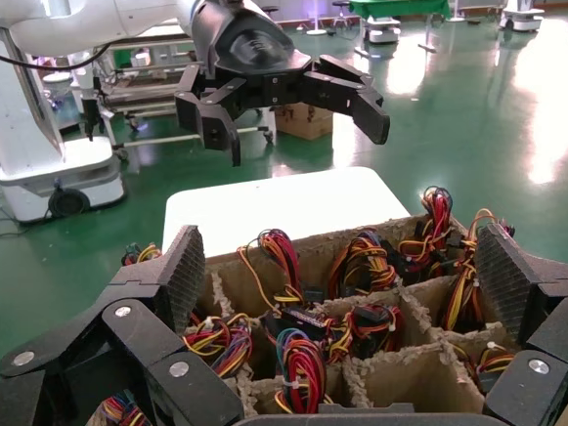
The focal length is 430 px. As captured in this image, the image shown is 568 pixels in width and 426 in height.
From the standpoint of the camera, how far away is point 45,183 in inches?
90.57

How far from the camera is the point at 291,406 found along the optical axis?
0.34 metres

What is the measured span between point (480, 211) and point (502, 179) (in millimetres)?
373

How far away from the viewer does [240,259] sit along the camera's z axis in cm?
48.4

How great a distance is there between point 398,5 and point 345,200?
5368mm

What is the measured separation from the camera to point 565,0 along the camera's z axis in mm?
7046

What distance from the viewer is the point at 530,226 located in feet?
6.94

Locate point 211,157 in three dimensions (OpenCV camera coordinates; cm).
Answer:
(-49.3, -38.1, 297.9)

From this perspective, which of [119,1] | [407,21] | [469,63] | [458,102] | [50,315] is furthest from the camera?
[407,21]

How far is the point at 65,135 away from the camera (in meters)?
3.57

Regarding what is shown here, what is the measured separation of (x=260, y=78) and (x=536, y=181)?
2631 millimetres

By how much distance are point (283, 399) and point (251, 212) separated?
70.5cm

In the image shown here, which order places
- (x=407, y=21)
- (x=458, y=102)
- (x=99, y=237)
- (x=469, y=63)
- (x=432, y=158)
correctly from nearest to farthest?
1. (x=99, y=237)
2. (x=432, y=158)
3. (x=458, y=102)
4. (x=469, y=63)
5. (x=407, y=21)

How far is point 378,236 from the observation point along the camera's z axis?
1.651 ft

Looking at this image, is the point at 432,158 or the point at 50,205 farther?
the point at 432,158

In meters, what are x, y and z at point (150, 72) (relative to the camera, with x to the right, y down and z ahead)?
(-1.051, -1.108, 3.431)

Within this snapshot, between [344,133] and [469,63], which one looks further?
[469,63]

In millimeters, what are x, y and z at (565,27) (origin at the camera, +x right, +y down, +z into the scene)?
(4029, -2654, 5819)

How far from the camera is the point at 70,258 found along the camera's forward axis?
2.14 metres

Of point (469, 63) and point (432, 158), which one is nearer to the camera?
point (432, 158)

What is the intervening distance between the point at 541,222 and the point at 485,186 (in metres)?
0.42

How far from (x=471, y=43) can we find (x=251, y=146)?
3.84 meters

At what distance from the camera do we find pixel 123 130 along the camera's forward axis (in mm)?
3444
